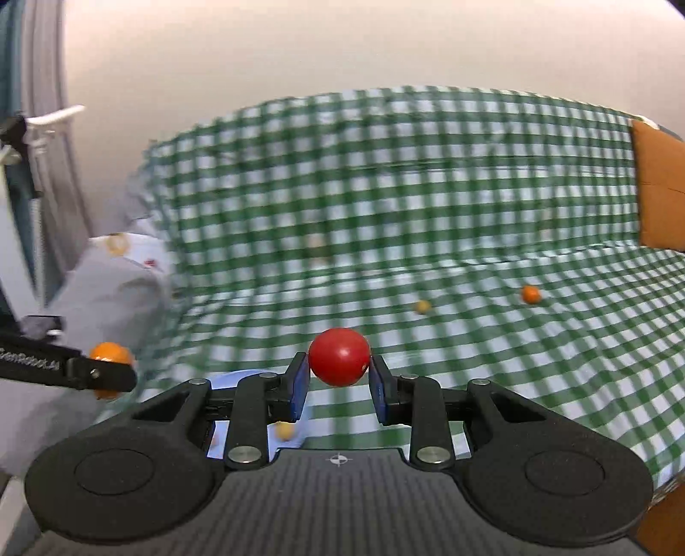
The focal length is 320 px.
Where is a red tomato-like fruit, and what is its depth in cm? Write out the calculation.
Pixel: (340, 357)
Endpoints: (339, 327), (339, 387)
Size in pixels = 387 − 327 = 60 px
Real size ≈ 2.7 cm
Depth = focal length × real size ÷ size in pixels = 320 × 2.7 ÷ 60 = 14.4 cm
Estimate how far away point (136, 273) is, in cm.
57.9
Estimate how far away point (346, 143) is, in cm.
67.2
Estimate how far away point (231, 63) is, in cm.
70.8
